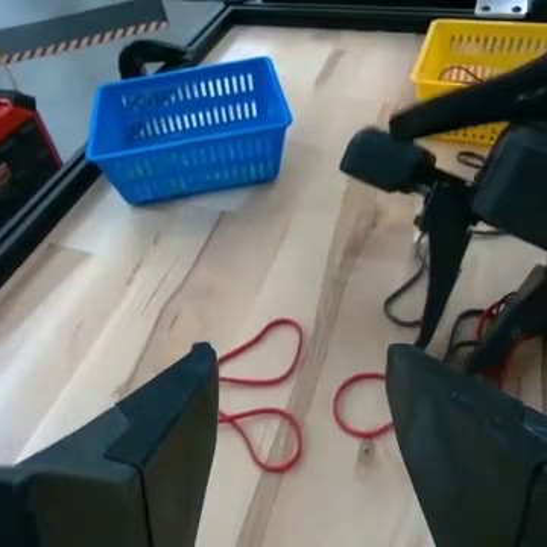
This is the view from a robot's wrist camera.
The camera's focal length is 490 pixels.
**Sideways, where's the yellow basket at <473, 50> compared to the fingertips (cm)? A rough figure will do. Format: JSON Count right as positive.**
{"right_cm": 18}

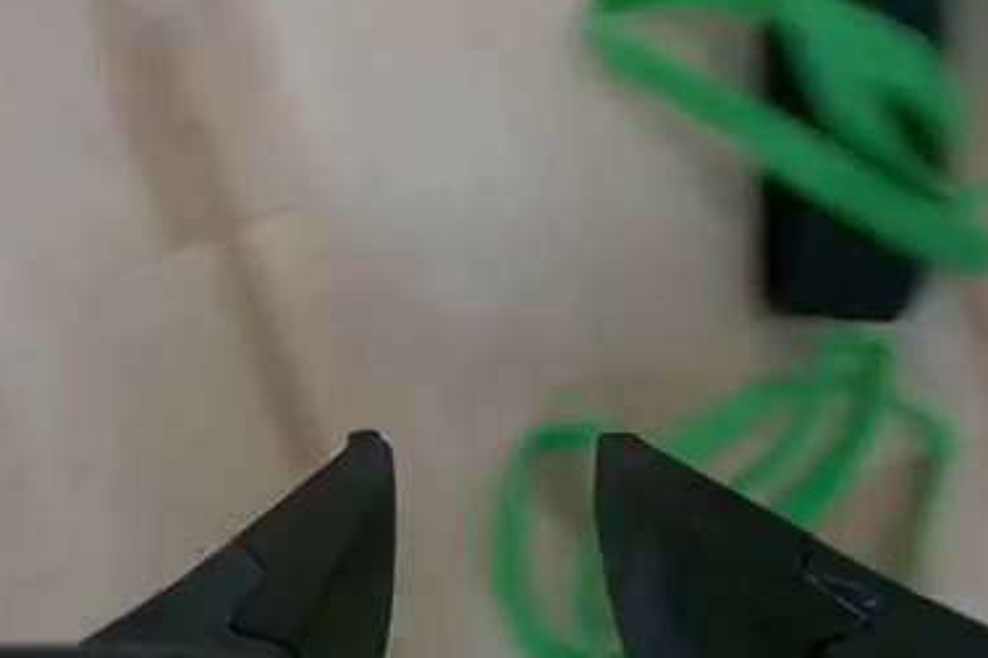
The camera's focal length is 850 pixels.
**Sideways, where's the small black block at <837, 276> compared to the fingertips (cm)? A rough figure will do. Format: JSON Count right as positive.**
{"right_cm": 5}

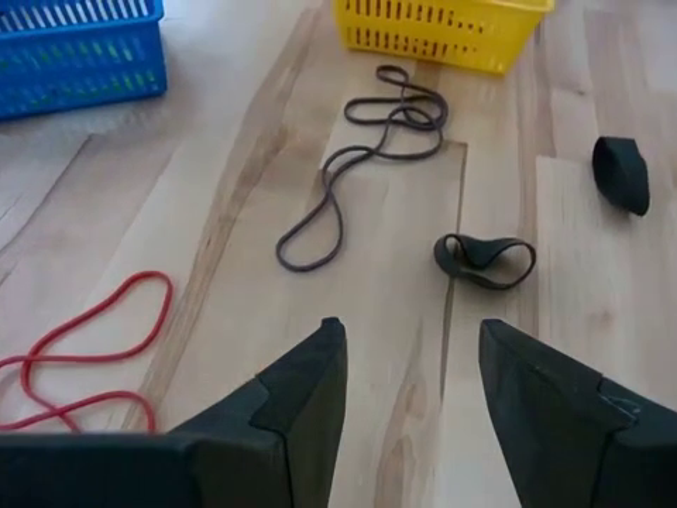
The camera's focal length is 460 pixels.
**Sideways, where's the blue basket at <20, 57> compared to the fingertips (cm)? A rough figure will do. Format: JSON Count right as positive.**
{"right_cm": -20}

